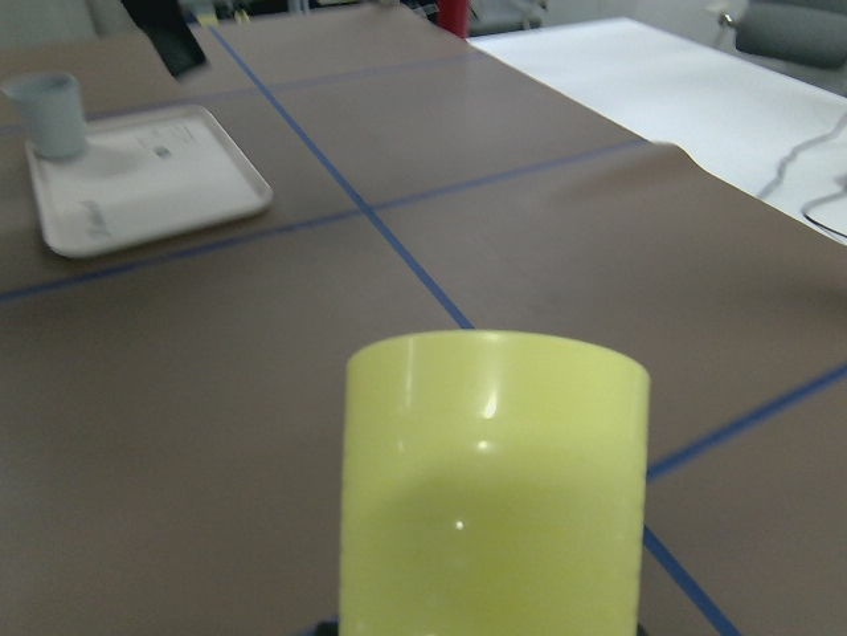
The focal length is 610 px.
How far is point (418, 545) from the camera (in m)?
0.093
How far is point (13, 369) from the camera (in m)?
0.467
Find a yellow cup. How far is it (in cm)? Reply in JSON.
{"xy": [495, 444], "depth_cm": 9.2}
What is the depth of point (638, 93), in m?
1.203
